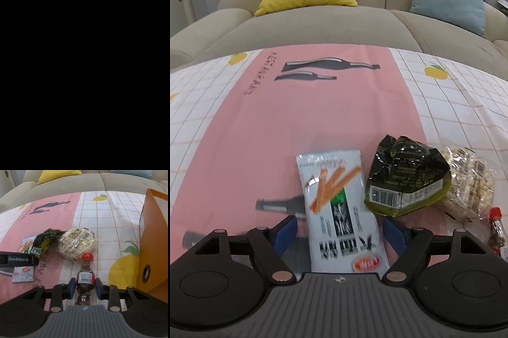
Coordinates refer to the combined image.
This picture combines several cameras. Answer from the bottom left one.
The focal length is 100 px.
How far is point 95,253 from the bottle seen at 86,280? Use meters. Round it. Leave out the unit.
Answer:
0.09
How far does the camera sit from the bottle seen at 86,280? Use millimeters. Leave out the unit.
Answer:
131
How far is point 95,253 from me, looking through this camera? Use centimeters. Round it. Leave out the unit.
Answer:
21
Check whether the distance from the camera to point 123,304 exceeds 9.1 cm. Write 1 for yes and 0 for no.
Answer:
1
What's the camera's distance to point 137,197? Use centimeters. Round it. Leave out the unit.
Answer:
37
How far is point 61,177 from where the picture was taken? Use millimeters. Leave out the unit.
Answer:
686
